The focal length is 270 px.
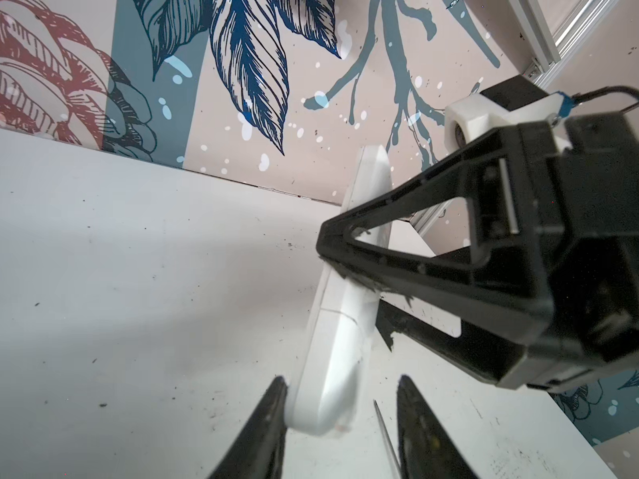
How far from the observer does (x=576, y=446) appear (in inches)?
14.24

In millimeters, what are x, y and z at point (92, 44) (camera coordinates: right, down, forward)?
(-235, -191, 298)

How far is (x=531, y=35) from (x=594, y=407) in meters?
0.607

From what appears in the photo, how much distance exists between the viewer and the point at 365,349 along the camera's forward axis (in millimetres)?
109

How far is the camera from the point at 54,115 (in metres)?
0.320

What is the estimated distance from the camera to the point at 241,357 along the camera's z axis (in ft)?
0.757

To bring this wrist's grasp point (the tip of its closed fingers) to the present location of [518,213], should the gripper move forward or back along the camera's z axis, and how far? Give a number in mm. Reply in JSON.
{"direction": "back", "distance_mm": 24}

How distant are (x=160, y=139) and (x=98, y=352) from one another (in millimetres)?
276

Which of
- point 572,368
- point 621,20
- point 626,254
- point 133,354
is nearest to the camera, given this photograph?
point 626,254

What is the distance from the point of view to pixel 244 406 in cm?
20.6

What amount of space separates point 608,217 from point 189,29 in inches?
15.86

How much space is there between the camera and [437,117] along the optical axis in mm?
530

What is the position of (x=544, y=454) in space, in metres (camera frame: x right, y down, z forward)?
(0.284, 0.253, 0.319)

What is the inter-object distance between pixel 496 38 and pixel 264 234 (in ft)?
1.721

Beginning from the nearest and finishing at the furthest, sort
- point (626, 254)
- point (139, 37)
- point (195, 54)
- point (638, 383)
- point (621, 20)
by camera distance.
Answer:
point (626, 254) → point (139, 37) → point (195, 54) → point (638, 383) → point (621, 20)

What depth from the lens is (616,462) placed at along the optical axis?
405 millimetres

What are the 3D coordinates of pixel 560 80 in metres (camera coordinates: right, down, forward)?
(0.484, -0.298, 0.494)

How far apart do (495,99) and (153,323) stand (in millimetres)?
271

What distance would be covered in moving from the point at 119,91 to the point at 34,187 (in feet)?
0.467

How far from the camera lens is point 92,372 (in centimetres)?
18.2

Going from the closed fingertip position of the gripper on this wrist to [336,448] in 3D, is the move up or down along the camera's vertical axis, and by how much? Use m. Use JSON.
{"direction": "down", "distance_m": 0.104}

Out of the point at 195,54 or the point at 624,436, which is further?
the point at 624,436

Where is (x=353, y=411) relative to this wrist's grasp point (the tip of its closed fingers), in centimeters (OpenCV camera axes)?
(0.6, 0.9, 0.3)

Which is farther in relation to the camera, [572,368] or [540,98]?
[540,98]

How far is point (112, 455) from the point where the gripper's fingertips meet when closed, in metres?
0.150

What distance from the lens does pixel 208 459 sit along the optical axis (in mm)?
177

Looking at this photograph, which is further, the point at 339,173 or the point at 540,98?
the point at 339,173
